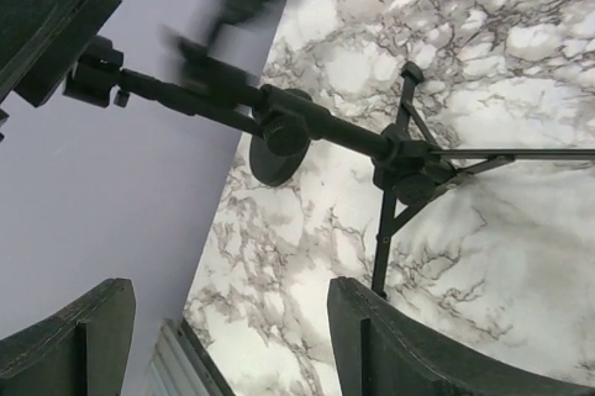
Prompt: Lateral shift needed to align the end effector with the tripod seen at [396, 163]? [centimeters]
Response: right 9.1 cm

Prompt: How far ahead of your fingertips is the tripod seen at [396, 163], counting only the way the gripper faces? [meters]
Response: 0.125 m

